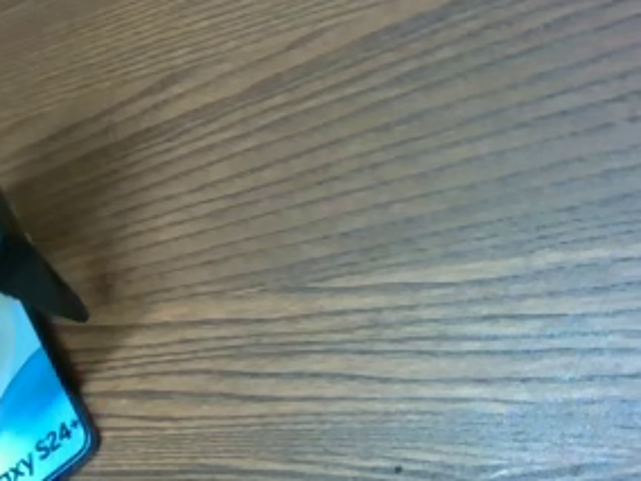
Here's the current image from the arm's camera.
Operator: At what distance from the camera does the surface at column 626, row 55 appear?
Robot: The surface at column 626, row 55 sits about 0.296 meters away.
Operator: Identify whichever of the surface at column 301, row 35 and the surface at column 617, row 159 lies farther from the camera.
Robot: The surface at column 301, row 35.
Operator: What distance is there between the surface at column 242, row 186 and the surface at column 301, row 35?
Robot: It's about 0.077 meters.
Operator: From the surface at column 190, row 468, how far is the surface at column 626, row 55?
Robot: Straight line: 0.230 meters.
